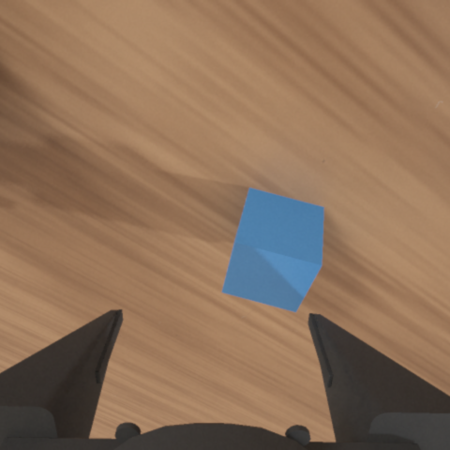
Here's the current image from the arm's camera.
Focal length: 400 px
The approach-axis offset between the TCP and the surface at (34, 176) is 4.1 centimeters.
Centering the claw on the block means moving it 1.9 centimeters right and 2.9 centimeters up.
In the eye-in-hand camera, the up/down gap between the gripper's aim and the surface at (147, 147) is 5.4 centimeters up.
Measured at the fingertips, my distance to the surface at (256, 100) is 7.4 centimeters.
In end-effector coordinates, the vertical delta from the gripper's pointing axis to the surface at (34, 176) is 3.8 centimeters up.
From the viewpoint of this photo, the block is 12.7 centimeters away.
